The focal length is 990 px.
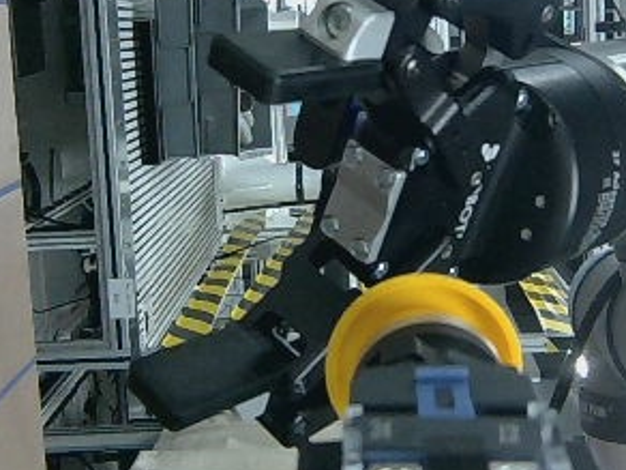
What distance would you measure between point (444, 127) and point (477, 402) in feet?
0.496

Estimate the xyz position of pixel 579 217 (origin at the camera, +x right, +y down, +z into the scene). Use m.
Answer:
(0.079, -0.005, 0.292)

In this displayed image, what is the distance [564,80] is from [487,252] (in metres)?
0.058

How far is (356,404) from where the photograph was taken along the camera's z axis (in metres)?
0.150

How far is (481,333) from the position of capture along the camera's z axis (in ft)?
0.612

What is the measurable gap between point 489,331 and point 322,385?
12.1 centimetres

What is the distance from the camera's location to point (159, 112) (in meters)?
2.121

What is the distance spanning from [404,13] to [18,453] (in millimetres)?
1164

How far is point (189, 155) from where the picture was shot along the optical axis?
6.999ft

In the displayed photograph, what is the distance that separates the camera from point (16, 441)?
131.5cm

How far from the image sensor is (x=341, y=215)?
316 mm

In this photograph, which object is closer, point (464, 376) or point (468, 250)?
point (464, 376)

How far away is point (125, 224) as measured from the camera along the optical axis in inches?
76.39

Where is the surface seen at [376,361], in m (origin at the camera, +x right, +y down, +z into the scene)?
(0.011, 0.023, 0.182)

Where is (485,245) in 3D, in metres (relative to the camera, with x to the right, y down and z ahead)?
(0.050, 0.003, 0.287)

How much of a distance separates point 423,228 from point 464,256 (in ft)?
0.049

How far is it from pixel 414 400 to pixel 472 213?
14.5 cm

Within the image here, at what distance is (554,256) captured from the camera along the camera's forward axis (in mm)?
290

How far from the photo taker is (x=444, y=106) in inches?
11.25
